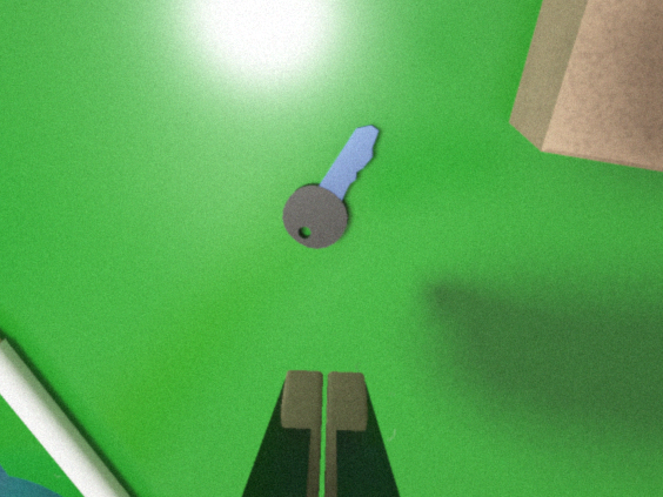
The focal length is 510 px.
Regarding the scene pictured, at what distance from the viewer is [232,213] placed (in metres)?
0.160

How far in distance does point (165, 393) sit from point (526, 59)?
0.541 feet

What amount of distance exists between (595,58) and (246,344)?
13.4 cm

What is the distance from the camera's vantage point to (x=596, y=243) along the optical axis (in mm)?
145

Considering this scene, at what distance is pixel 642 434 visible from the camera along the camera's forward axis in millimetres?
164

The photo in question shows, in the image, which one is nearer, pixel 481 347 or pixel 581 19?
pixel 581 19

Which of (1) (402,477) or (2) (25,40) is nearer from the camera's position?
(2) (25,40)

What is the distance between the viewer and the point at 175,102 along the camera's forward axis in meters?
0.150

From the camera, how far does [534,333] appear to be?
0.158 metres

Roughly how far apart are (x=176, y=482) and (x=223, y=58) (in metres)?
0.168

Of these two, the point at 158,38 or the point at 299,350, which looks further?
the point at 299,350

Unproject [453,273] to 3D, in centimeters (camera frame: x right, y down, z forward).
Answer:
(3.7, 0.7, 15.5)

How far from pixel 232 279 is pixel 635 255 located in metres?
0.120

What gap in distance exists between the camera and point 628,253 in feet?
0.474

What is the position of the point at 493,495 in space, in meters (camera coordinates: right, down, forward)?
(0.057, 0.088, 0.183)

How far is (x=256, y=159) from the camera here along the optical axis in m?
0.152

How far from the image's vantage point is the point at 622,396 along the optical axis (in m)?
0.161
